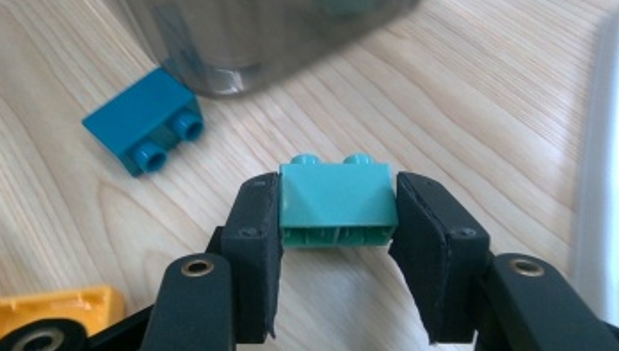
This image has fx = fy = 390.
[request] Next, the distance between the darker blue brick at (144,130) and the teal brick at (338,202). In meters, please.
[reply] Roughly 0.068 m
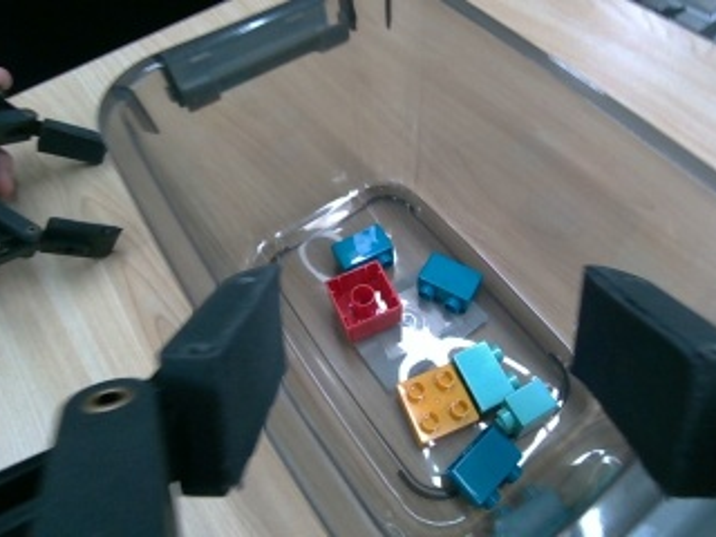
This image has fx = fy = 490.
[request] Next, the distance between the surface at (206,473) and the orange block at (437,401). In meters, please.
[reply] Roughly 0.181 m
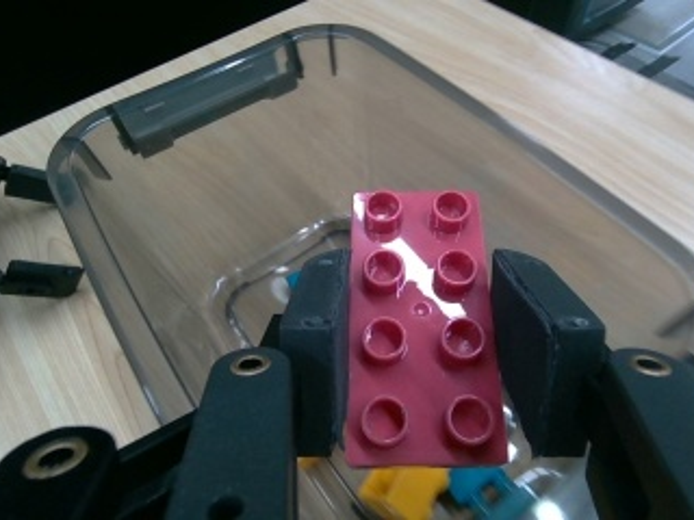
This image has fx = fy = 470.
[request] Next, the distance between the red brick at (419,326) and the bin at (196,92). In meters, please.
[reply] Roughly 0.193 m
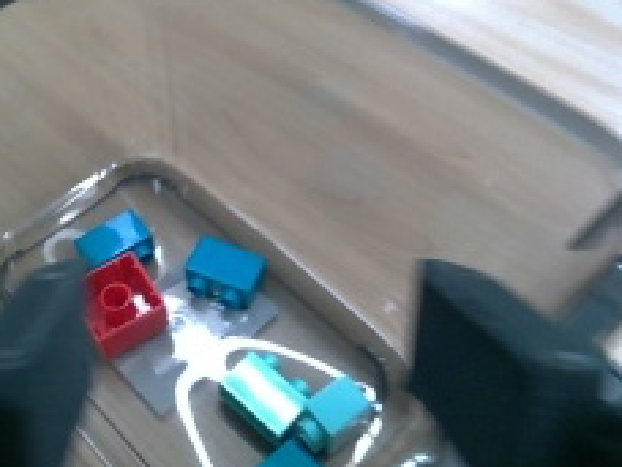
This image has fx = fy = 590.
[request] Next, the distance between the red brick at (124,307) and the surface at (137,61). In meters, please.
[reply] Roughly 0.119 m
